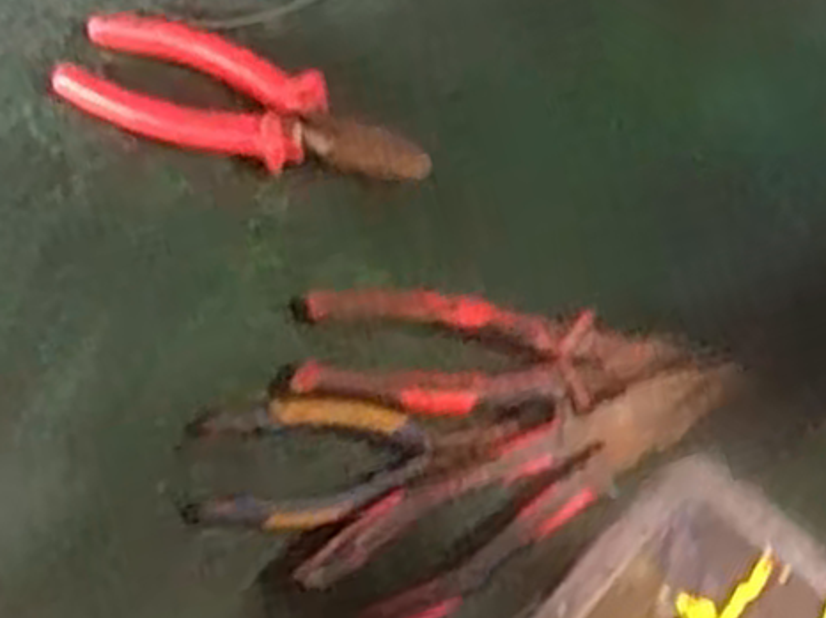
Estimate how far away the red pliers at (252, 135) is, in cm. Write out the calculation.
Edges: (58, 63), (431, 168)
Real size across the line of sight: about 19.1 cm
Size in pixels = sqrt((431 - 58)^2 + (168 - 63)^2) = 387 px
Focal length: about 1400 px
Depth = focal length * real size / size in pixels = 1400 * 19.1 / 387 = 69.1 cm
